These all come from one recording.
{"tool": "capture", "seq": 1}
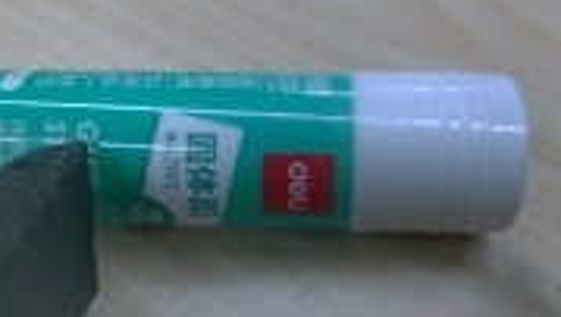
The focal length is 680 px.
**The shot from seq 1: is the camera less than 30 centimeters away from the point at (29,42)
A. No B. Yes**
B

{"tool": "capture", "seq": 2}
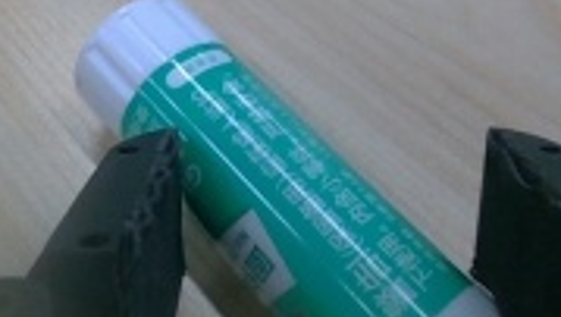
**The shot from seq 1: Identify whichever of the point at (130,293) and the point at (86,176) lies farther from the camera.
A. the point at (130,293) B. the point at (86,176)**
A

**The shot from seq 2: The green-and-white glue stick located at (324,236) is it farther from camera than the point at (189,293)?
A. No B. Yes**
A

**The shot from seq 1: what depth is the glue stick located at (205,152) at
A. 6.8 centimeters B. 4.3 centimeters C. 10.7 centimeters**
C

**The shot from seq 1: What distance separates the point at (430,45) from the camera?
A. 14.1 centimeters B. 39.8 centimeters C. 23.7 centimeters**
A

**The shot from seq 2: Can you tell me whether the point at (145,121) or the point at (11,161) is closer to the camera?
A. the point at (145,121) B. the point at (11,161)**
A

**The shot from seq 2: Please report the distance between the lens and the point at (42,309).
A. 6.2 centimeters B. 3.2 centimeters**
A

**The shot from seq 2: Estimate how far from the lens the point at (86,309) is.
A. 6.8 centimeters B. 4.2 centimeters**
A

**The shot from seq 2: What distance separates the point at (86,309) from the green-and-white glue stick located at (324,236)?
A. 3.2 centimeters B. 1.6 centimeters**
A

